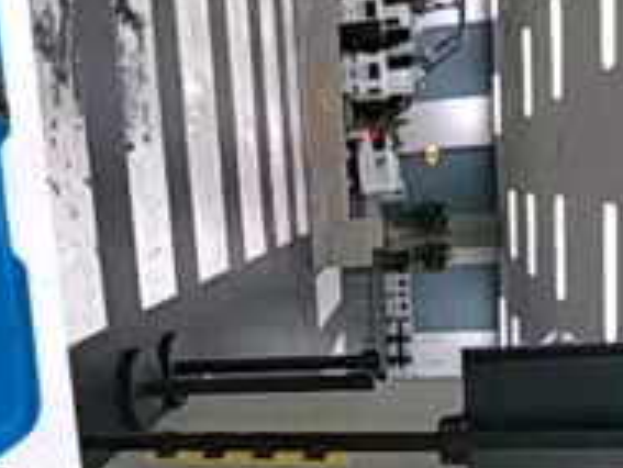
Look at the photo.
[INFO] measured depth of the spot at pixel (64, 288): 2.16 meters
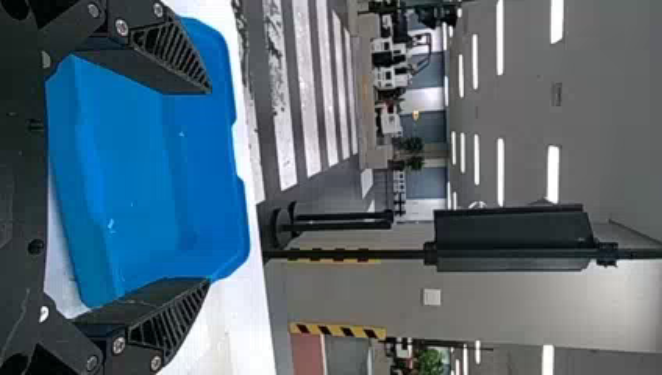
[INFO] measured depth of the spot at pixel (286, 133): 2.98 meters
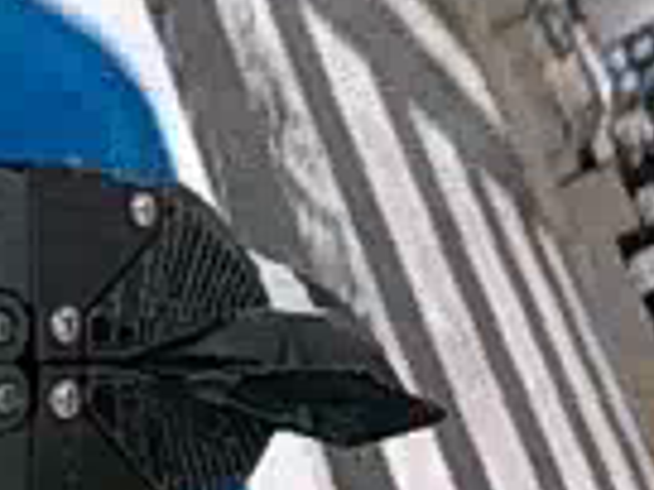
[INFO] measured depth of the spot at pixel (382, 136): 4.07 meters
